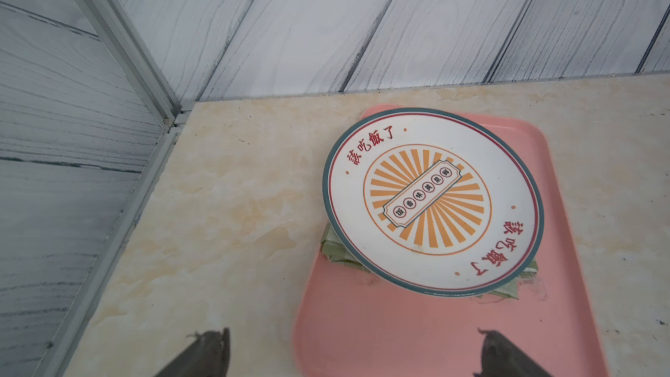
The green cloth at 334,250 is the target; the vertical direction the pink tray at 387,345 needs to travel in the image is up.
In image coordinates, the pink tray at 387,345 lies on the following side of the gripper: right.
